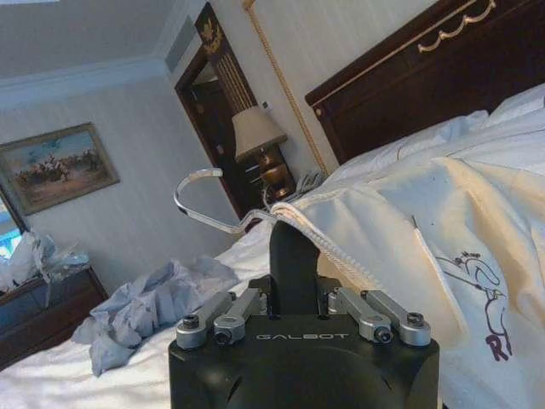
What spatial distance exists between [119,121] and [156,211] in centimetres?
96.2

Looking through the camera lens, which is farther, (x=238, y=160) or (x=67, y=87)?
(x=67, y=87)

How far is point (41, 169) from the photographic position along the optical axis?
2.864 m

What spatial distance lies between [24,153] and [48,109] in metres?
0.463

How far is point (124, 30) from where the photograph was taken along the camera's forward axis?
2.945 m

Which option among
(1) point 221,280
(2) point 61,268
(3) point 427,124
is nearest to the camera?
(1) point 221,280

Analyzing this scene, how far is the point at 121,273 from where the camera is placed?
3.085 meters

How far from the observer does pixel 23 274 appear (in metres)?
2.384

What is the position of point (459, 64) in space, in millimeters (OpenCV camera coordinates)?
(865, -676, 1555)

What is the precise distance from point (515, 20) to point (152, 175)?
119.66 inches

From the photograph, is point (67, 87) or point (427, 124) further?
point (67, 87)

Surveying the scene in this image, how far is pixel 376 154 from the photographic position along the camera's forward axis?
1757 mm

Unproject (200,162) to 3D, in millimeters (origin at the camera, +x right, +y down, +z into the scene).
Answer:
(-813, -515, 3708)

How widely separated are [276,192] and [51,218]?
195.1 centimetres

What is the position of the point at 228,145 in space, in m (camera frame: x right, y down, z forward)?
(-0.498, -0.696, 3.675)

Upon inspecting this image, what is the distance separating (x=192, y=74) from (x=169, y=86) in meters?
0.464

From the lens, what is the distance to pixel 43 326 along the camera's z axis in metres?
2.308

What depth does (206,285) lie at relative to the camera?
2.976ft

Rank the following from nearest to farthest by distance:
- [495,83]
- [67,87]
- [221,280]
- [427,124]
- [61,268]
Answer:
[221,280]
[495,83]
[427,124]
[61,268]
[67,87]

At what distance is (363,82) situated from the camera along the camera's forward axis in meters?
1.938

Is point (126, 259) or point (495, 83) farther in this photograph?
point (126, 259)

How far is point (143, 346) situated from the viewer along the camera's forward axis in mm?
746

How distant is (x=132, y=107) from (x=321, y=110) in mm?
2147
